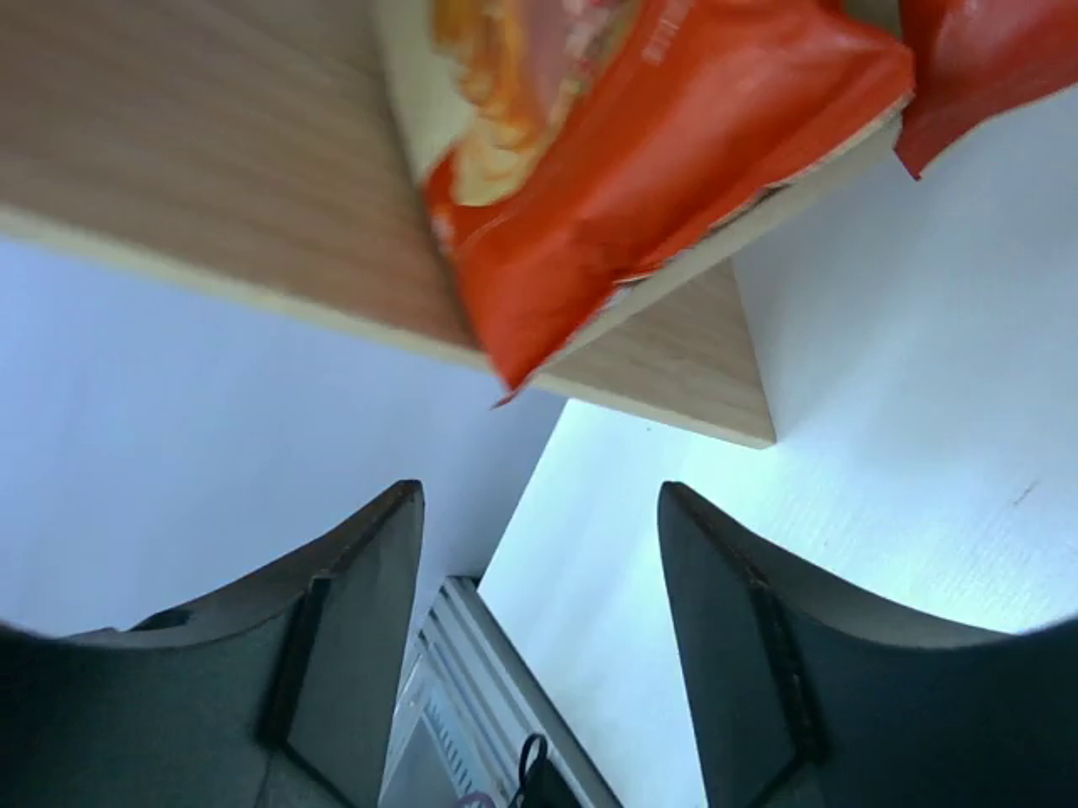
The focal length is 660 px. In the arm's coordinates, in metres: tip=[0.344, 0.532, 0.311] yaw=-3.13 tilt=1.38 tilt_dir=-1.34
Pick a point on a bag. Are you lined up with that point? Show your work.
Bag: pixel (994, 58)
Going straight down, the gripper lands at: (986, 599)
Error right in the picture ≈ 0.100 m
Error up in the picture ≈ 0.078 m
Picture right, in the arm's axes = (cos(yaw), sin(yaw)) = (cos(-3.13), sin(-3.13)) = (-1.000, -0.012)
Picture up, in the arm's axes = (-sin(yaw), cos(yaw)) = (0.012, -1.000)
Move = error right × picture right + error up × picture up = 0.100 × (-1.000, -0.012) + 0.078 × (0.012, -1.000) = (-0.099, -0.079) m
Target = tip + move = (0.344, 0.532) + (-0.099, -0.079) = (0.245, 0.453) m
Distance to move = √((-0.099)² + (-0.079)²) = 0.127 m
Lined up (within 0.02 m)? 0.127 ≥ 0.02, so no
